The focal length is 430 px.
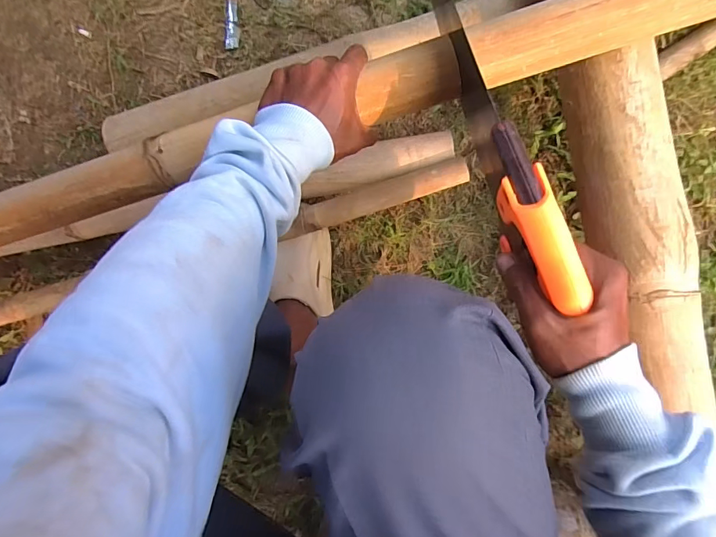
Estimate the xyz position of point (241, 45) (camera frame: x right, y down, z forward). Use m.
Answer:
(-0.175, -0.335, 0.632)

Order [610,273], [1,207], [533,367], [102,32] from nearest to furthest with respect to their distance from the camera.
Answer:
1. [533,367]
2. [610,273]
3. [1,207]
4. [102,32]

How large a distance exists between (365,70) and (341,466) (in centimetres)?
33.3

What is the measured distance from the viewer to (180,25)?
2.100 feet

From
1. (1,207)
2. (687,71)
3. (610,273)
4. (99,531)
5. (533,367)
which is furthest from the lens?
(687,71)

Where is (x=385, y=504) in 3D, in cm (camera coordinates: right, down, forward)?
(1.2, 10.6, 19.5)

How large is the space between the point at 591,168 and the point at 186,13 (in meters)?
0.607

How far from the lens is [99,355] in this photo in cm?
21.0

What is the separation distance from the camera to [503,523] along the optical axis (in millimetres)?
201

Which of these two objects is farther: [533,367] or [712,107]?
[712,107]

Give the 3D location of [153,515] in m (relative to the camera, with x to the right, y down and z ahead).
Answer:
(-0.102, 0.123, 0.212)

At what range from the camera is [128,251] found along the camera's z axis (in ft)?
0.831

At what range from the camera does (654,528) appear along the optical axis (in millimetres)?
269

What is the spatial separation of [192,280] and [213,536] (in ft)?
0.672

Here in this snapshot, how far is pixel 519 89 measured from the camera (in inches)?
22.64

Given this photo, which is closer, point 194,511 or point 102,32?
point 194,511

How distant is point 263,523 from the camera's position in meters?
0.345

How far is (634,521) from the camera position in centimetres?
28.0

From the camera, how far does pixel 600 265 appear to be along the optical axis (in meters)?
0.293

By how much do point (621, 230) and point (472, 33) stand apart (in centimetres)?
23.3

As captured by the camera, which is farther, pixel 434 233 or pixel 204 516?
pixel 434 233

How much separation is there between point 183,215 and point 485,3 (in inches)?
18.05

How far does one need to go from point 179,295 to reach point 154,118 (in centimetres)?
40.0
